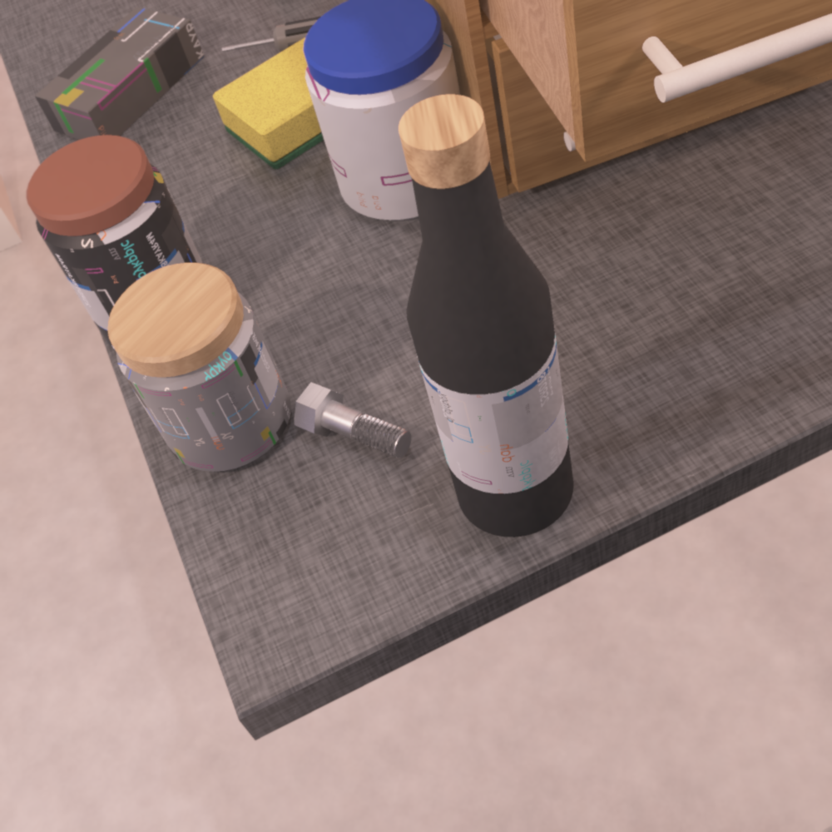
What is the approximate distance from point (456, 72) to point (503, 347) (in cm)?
30.2

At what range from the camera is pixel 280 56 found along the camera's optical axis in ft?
2.546

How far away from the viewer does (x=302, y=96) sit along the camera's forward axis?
742 mm

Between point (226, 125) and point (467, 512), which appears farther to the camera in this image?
point (226, 125)

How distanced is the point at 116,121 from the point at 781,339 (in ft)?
1.635

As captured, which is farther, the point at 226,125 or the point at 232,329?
the point at 226,125

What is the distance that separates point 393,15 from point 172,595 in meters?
1.136

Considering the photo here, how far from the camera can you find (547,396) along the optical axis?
47.2cm

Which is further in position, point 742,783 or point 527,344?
point 742,783

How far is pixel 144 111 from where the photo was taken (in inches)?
32.28

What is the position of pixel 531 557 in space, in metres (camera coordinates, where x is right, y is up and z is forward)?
(0.056, -0.069, 0.534)

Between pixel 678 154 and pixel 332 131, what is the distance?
21.7 cm

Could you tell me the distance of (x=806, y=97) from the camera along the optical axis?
0.698m

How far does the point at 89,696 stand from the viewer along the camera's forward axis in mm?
1527

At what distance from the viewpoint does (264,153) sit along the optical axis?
2.453 ft

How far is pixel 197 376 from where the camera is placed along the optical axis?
53.8 cm

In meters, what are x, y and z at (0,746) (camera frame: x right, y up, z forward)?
(-0.571, -0.454, 1.505)
